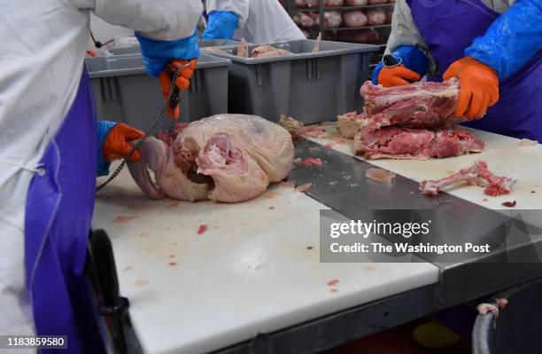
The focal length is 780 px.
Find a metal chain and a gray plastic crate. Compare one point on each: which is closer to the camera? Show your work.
Metal chain: at (151, 128), depth ≈ 196.2 cm
Gray plastic crate: at (300, 81), depth ≈ 243.1 cm
Depths: 196.2 < 243.1
Closer: metal chain
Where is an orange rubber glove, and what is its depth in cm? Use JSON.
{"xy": [474, 87], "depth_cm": 208.9}
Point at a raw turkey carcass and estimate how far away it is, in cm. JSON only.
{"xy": [215, 159], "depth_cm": 183.8}
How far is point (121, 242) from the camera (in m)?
1.68
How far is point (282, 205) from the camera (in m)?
1.80
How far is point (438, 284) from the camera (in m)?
1.52
